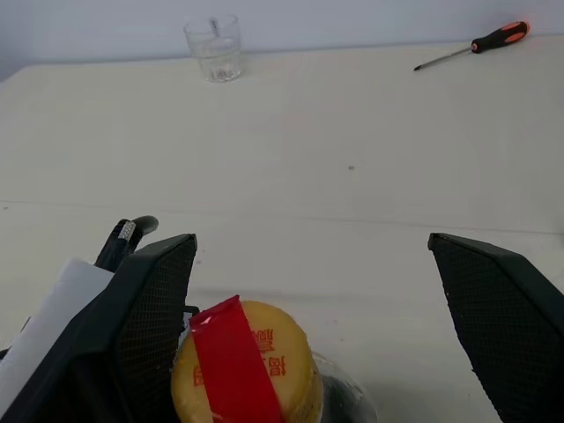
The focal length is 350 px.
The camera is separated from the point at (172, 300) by 8.2 cm.
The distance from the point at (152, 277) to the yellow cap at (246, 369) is 3.0 cm.
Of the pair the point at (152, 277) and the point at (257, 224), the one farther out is the point at (257, 224).
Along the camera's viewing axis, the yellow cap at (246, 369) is 7.8 cm out.
